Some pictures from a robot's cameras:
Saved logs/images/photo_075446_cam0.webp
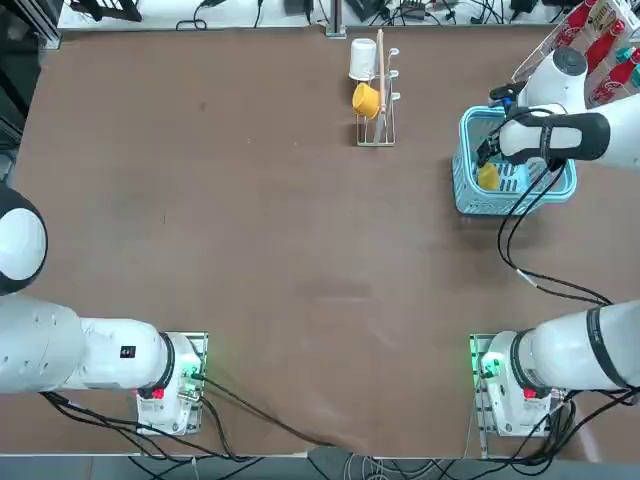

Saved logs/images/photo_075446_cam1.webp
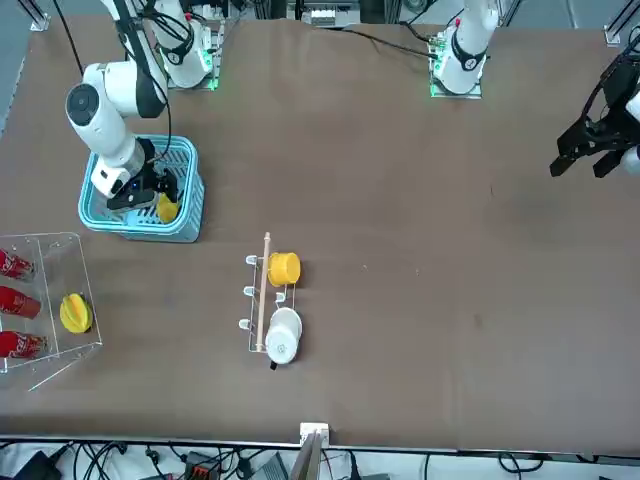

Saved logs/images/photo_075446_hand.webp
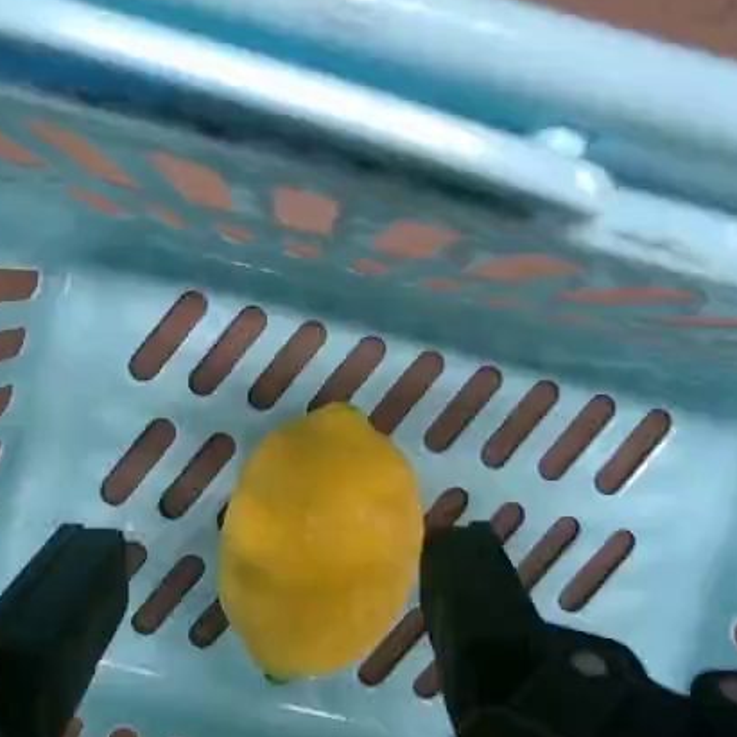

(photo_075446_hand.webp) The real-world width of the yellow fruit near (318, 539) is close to 63 millimeters.
